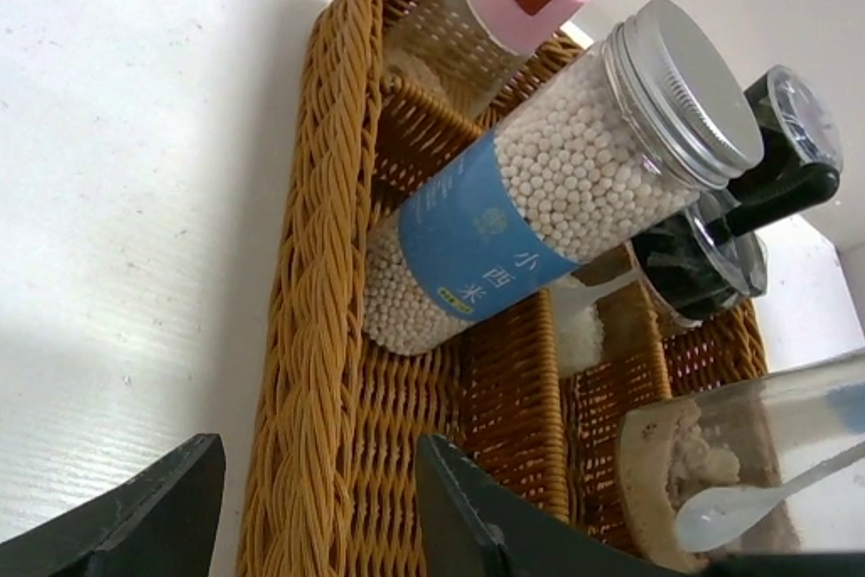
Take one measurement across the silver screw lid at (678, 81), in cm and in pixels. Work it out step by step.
Physical size ≈ 5.5 cm
Endpoints: (635, 15), (740, 174)
Size in the image = √((740 − 635)² + (174 − 15)²) = 191 px
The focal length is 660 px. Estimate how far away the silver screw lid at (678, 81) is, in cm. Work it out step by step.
Depth = focal length × physical size ÷ size in the image = 660 × 5.5 ÷ 191 = 19.0 cm
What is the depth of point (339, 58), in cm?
29.1
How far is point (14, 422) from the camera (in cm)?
20.1
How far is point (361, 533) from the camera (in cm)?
24.8
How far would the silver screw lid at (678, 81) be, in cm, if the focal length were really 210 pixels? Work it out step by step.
Depth = focal length × physical size ÷ size in the image = 210 × 5.5 ÷ 191 = 6.0 cm
